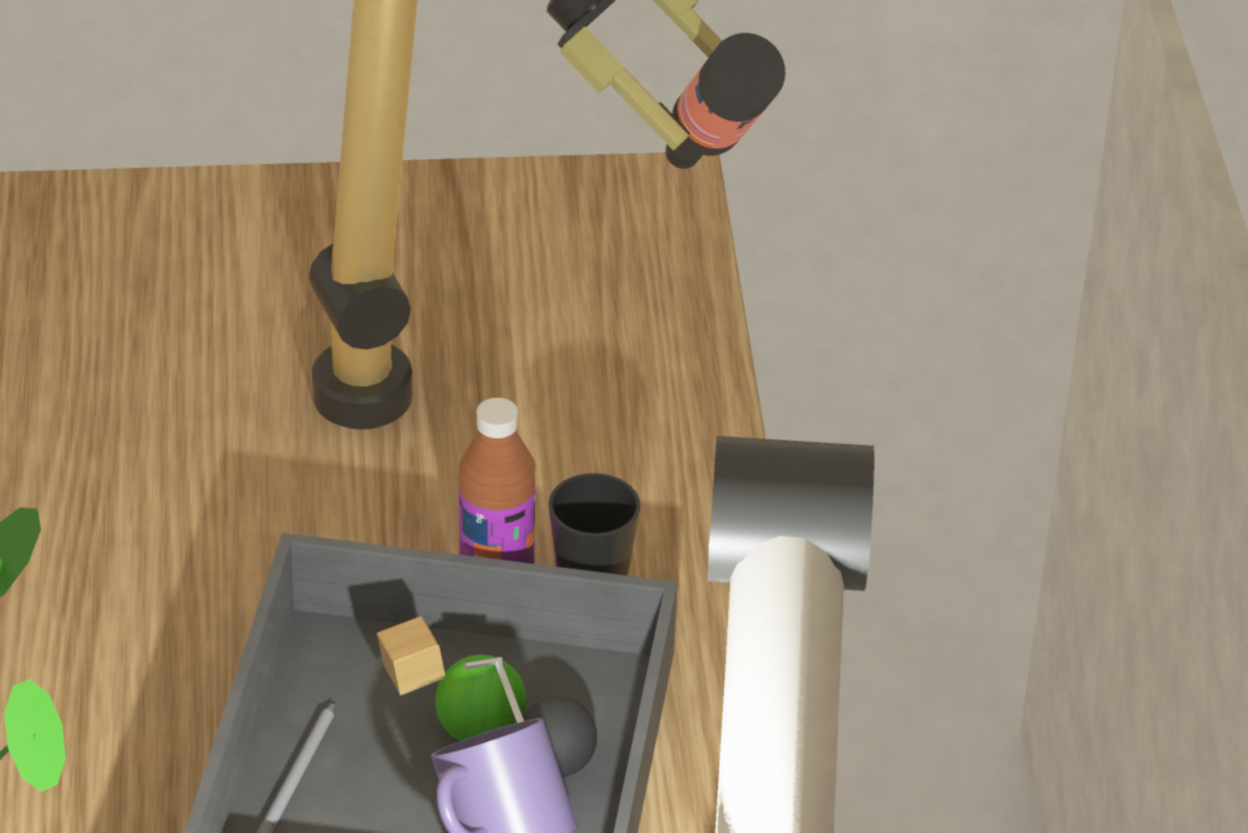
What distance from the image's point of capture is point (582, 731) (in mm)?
2593

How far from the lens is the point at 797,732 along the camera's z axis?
2.070 metres

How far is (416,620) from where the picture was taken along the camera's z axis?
103.20 inches

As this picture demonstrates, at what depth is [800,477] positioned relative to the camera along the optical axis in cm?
212.2

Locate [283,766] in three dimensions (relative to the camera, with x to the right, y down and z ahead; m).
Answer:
(-0.248, 0.255, 2.626)

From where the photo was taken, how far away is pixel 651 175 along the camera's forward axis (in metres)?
3.164

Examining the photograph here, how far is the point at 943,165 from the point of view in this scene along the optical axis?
446.3cm

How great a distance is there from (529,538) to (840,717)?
110.1 centimetres

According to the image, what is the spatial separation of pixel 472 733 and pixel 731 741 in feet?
1.826

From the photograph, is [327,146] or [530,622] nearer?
[530,622]

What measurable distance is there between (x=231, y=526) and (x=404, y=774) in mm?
300

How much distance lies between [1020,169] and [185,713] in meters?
2.039

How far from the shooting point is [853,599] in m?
3.888

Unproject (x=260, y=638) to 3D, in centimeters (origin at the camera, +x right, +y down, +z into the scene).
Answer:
(-26.5, 16.2, 262.8)

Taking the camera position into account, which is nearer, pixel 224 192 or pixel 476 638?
pixel 476 638

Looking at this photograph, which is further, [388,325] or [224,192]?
[224,192]

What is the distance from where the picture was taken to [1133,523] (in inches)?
124.81

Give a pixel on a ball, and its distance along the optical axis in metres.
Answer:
(566, 731), 2.587 metres
